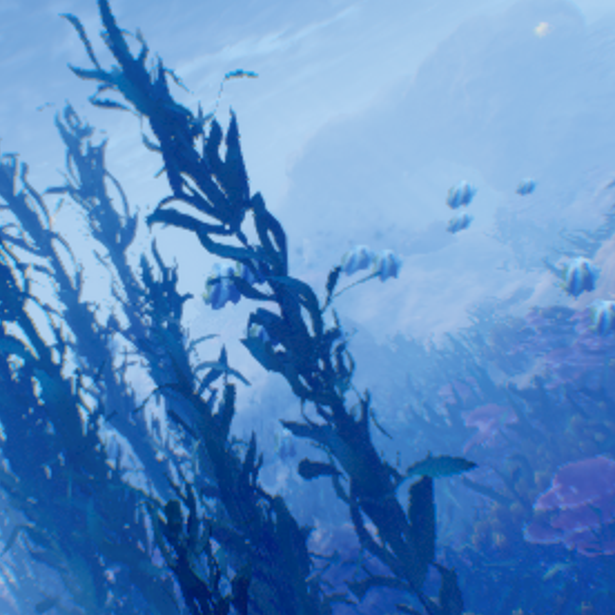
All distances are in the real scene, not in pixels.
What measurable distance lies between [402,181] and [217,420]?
111ft

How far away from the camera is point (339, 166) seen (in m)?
34.0

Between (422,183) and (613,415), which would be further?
(422,183)

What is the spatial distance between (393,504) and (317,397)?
143 centimetres

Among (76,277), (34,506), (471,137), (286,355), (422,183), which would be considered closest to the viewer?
(286,355)

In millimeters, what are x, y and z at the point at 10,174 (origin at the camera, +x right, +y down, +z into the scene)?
(-3654, -1631, 8290)

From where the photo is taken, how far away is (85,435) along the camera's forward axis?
6.04 m

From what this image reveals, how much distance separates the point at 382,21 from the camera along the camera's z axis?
37.3 meters

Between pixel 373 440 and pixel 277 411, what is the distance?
740cm

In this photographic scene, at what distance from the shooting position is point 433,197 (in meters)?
41.4

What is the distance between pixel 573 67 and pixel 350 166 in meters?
10.1

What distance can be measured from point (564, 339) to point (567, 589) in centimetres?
601

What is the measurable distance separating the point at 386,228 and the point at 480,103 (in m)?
7.23

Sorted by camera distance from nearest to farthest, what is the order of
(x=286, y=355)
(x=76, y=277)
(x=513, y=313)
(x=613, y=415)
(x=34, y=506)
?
(x=286, y=355)
(x=34, y=506)
(x=76, y=277)
(x=613, y=415)
(x=513, y=313)

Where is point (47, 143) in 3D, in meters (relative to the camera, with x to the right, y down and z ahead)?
(-11.35, -7.16, 29.62)

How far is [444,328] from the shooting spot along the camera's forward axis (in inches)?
884

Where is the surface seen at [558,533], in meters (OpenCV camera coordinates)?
(3.06, 2.81, 9.45)

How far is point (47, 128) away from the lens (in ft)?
89.7

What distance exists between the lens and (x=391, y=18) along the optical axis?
3786 centimetres

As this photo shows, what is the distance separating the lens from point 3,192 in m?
8.22

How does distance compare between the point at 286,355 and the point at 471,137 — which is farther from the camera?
the point at 471,137

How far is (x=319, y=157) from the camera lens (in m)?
33.4

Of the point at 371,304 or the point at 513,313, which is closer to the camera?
the point at 513,313
